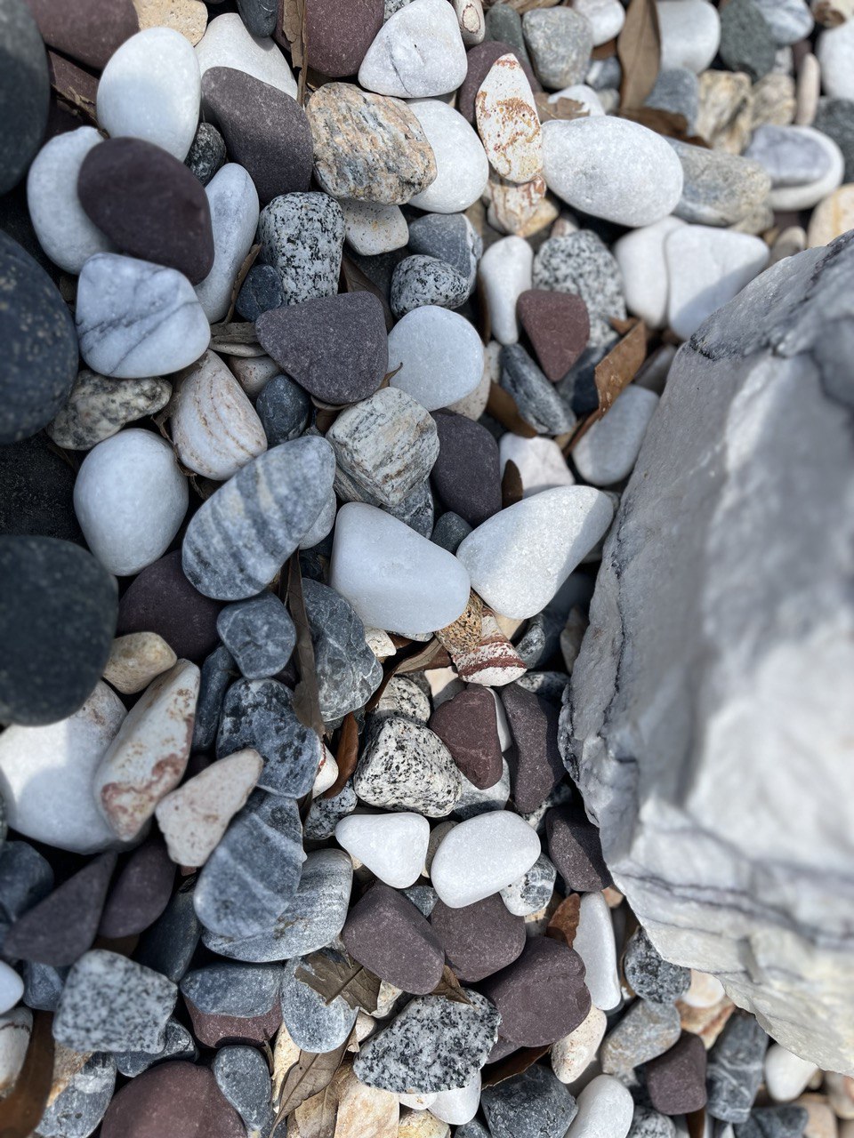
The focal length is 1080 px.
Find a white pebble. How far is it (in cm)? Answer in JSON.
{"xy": [534, 548], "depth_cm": 31.9}
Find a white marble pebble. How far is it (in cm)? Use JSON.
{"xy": [228, 236], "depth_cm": 29.2}
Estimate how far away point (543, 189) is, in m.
0.353
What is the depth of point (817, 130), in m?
0.414
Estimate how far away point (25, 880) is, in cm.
26.8
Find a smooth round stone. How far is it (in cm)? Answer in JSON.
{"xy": [131, 500], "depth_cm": 28.2}
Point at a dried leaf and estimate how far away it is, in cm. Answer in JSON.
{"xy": [304, 653], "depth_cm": 28.9}
